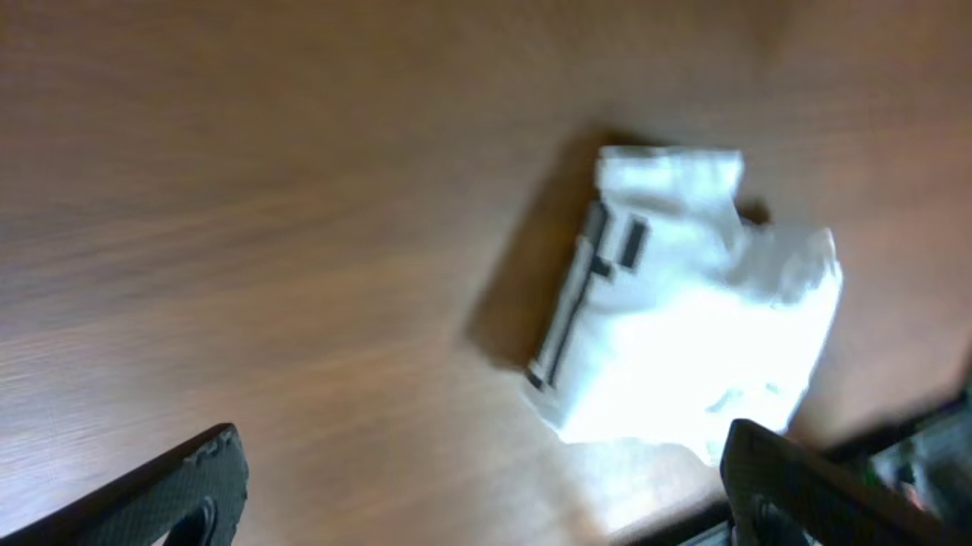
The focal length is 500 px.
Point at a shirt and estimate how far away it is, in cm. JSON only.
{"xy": [685, 304], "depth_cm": 25.0}
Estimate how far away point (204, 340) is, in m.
0.221
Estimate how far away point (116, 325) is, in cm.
20.5
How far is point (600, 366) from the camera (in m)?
0.251
